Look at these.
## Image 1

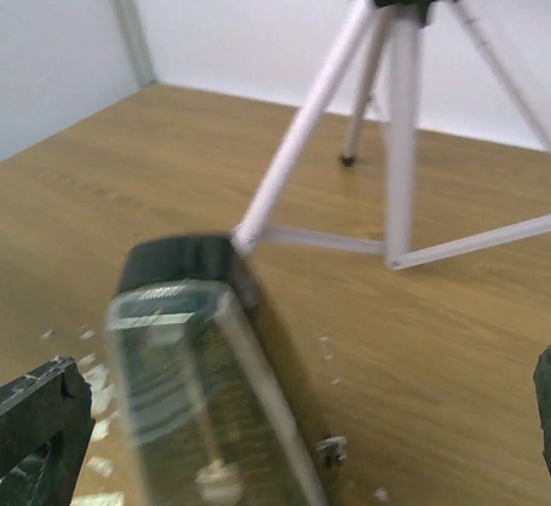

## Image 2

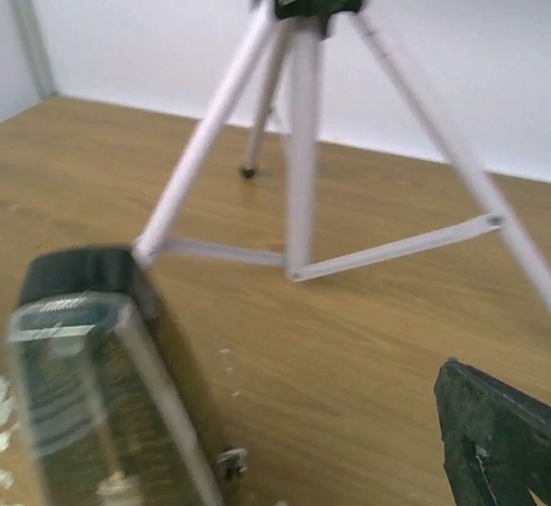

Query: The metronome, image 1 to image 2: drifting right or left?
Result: Left.
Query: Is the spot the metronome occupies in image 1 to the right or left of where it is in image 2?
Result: Right.
